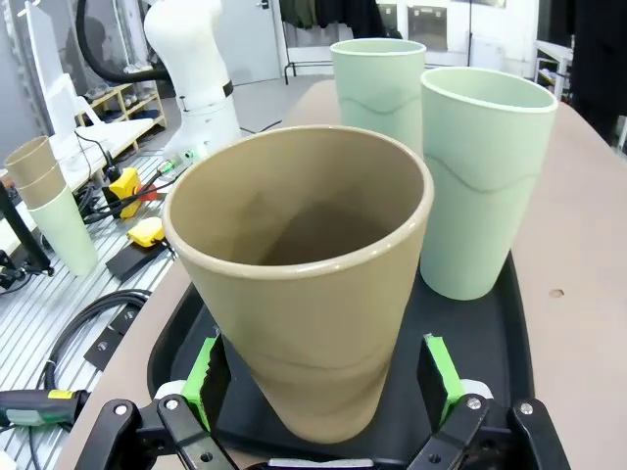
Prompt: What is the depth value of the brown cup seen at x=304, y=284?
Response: About 3.1 inches

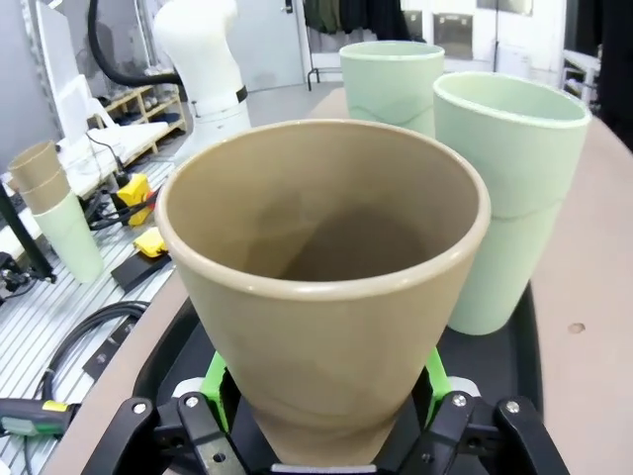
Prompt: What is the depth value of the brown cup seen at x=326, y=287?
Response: About 2.3 inches

